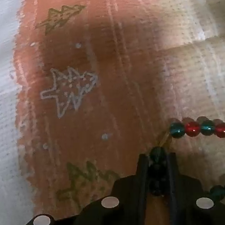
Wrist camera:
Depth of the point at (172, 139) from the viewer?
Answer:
4.9in
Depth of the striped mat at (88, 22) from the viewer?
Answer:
6.1in
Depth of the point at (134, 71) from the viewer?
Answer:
5.5in
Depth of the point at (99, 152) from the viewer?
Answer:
5.2in
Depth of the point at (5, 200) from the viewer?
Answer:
5.4in
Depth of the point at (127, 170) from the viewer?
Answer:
4.9in
